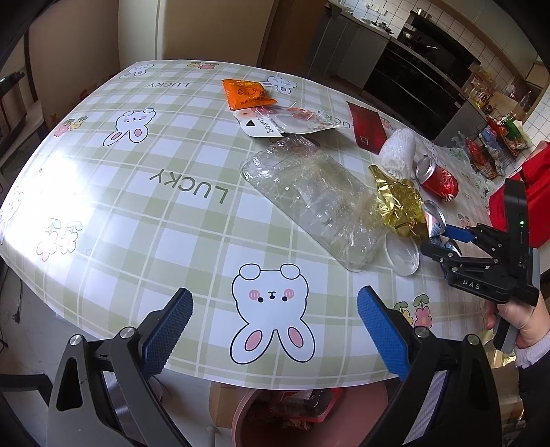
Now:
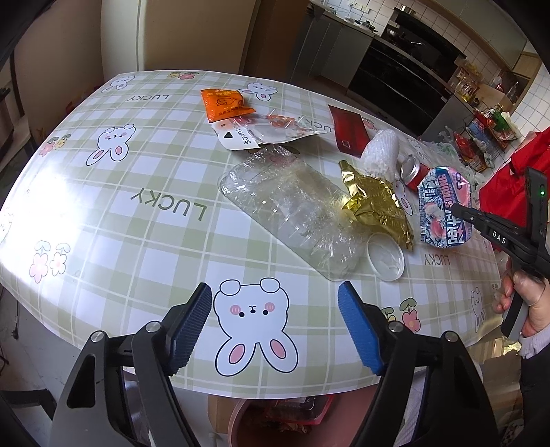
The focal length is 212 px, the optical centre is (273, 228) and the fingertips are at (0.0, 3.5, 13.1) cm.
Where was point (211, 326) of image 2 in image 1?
[228, 311]
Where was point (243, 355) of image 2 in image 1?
[260, 342]
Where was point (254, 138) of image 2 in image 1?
[277, 127]
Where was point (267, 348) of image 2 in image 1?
[285, 336]
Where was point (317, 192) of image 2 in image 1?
[339, 182]
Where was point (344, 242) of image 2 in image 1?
[365, 233]
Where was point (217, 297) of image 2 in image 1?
[236, 281]
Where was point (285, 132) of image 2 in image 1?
[307, 124]
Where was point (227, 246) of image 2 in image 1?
[248, 230]
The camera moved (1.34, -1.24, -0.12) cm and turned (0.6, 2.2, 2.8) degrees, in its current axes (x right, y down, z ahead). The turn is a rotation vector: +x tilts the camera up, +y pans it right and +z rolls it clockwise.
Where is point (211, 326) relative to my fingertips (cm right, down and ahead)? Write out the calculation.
Same point in image 1: (228, 311)
Lens distortion: too large to triangulate
Depth by eye ~ 16.6 cm
Right of the camera ~ -5.4 cm
Down from the camera ~ 8.6 cm
Offset = (right, down, depth) - fingertips = (-5.4, 8.6, 16.6) - (0.0, 3.5, 13.1) = (-5.4, 5.1, 3.5) cm
Between the fingers? no
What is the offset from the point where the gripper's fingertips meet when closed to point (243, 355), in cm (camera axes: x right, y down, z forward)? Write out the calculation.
Same point in image 1: (260, 342)
Lens distortion: too large to triangulate
Depth by eye ~ 16.0 cm
Right of the camera ~ -2.6 cm
Down from the camera ~ 11.0 cm
Offset = (right, down, depth) - fingertips = (-2.6, 11.0, 16.0) - (0.0, 3.5, 13.1) = (-2.6, 7.5, 2.9) cm
Between the fingers? no
